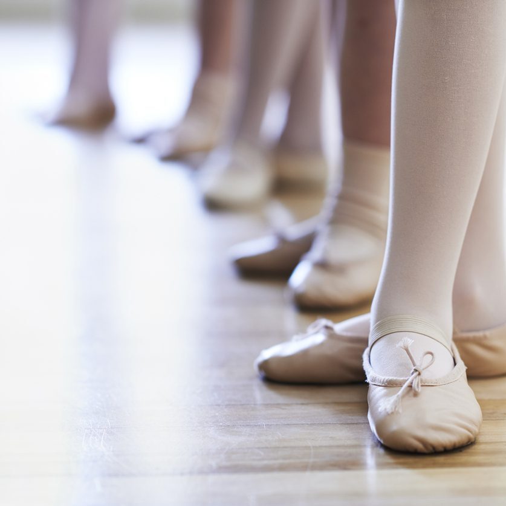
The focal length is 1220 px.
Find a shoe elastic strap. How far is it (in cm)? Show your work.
Location: (408, 327)
Edges: (372, 327), (444, 332)
Apparent span = sqrt((444 - 372)^2 + (332 - 327)^2) = 72 px
True span ≈ 4.4 cm
Distance = focal length * true span / apparent span = 1220 * 4.4 / 72 = 74.6 cm
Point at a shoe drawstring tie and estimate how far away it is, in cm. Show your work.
Location: (410, 381)
Edges: (391, 413), (413, 341)
Apparent span = sqrt((413 - 391)^2 + (413 - 341)^2) = 75 px
True span ≈ 4.4 cm
Distance = focal length * true span / apparent span = 1220 * 4.4 / 75 = 71.6 cm
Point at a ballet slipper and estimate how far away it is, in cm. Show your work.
Location: (420, 396)
Edges: (385, 318), (444, 450)
Apparent span = sqrt((444 - 385)^2 + (450 - 318)^2) = 145 px
True span ≈ 8.4 cm
Distance = focal length * true span / apparent span = 1220 * 8.4 / 145 = 70.7 cm
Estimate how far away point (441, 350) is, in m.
0.738
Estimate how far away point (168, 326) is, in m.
0.910
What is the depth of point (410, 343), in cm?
72.8
